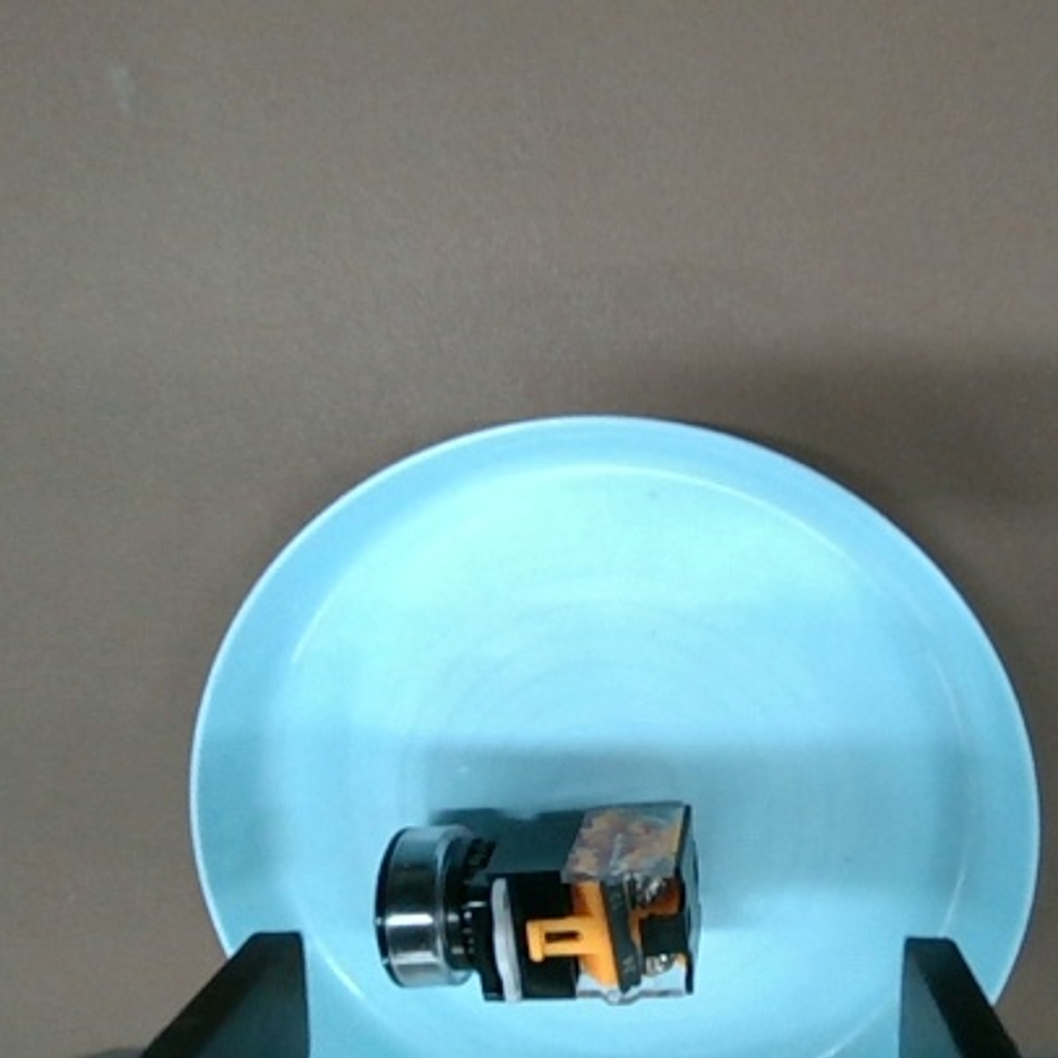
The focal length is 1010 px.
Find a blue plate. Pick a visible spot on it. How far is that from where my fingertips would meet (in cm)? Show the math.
Where the fingertips would meet: pixel (604, 992), depth: about 16.4 cm
Blue plate: pixel (574, 611), depth: about 22.4 cm
Forward = object depth - fingertip depth = 22.4 - 16.4 = 6.0 cm
Right of the fingertips: about -1.0 cm
Down from the fingertips: about -6.2 cm
Straight-line distance = sqrt(forward^2 + right^2 + down^2) = sqrt(6.0^2 + (-1.0)^2 + (-6.2)^2) = 8.7 cm
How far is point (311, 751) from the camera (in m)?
0.233
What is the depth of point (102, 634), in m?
0.237
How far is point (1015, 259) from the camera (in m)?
0.205
